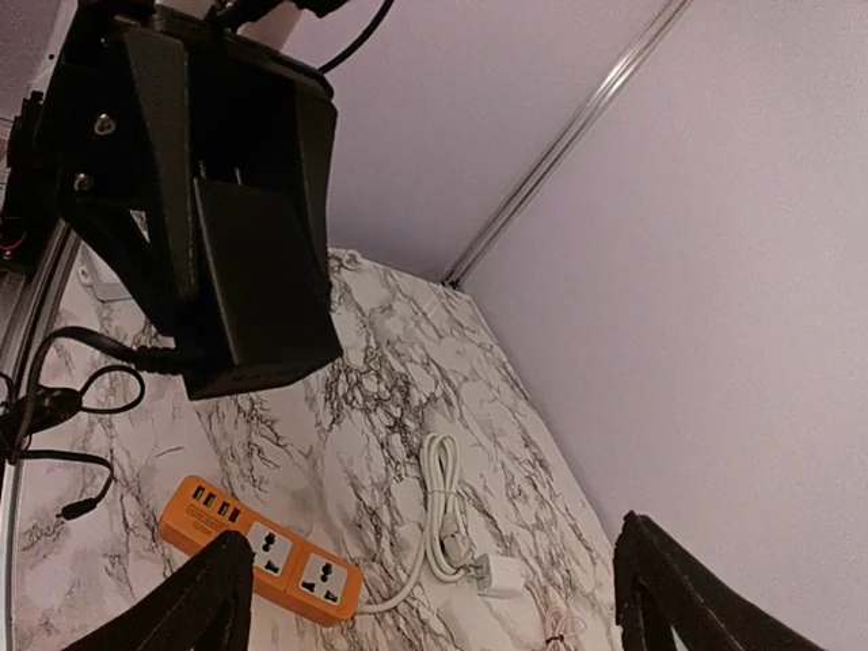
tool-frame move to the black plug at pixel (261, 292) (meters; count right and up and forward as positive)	-0.038, +0.049, +0.034
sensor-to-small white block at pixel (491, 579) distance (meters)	0.408
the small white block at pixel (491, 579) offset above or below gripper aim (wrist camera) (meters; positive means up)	-0.317
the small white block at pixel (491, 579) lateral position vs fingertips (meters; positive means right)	+0.067
